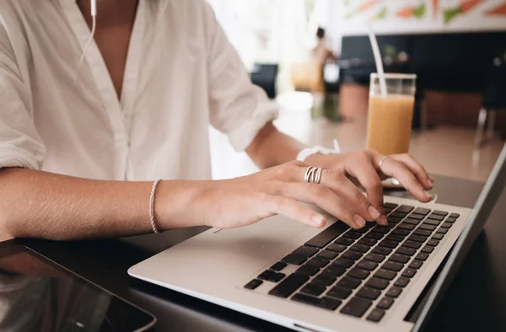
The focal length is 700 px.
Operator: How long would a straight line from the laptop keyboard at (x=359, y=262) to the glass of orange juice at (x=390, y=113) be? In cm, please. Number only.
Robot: 47
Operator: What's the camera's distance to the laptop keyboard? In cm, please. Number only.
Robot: 63
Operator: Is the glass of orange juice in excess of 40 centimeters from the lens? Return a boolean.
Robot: True
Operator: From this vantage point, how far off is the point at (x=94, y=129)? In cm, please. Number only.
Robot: 101
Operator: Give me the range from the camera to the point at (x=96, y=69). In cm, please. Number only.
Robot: 99
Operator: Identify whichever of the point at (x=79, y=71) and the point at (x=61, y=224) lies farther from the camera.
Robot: point at (x=79, y=71)
